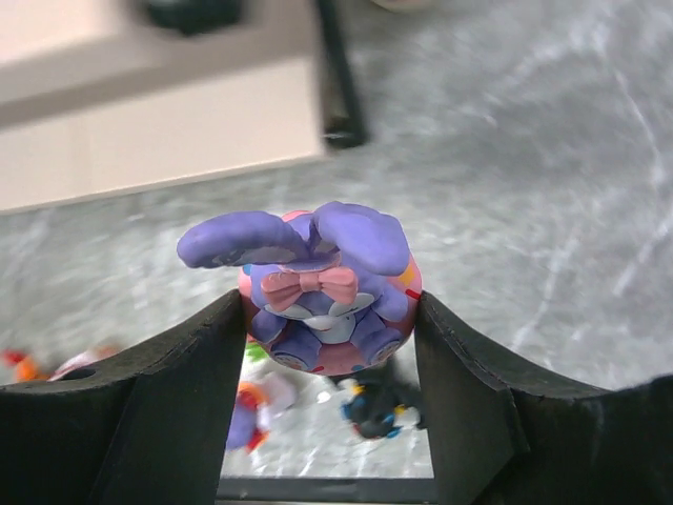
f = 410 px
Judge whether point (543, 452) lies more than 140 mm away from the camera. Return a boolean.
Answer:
false
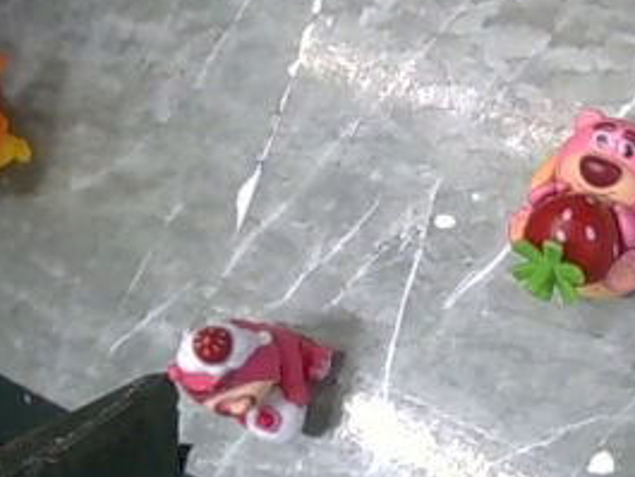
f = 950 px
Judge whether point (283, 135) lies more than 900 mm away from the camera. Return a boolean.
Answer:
false
